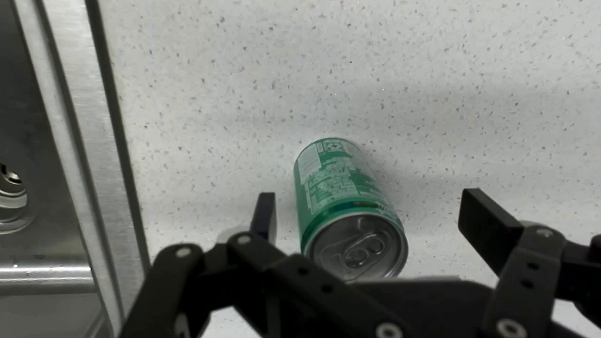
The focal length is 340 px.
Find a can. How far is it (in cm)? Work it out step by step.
Location: (353, 240)
Edge pixels: (297, 213), (389, 204)
Size in pixels = √((389 - 297)² + (213 - 204)²) = 92 px
True size ≈ 5.2 cm
Distance = focal length · true size / size in pixels = 340 · 5.2 / 92 = 19.2 cm
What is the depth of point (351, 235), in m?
0.173
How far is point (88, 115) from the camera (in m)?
0.233
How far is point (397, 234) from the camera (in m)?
0.175
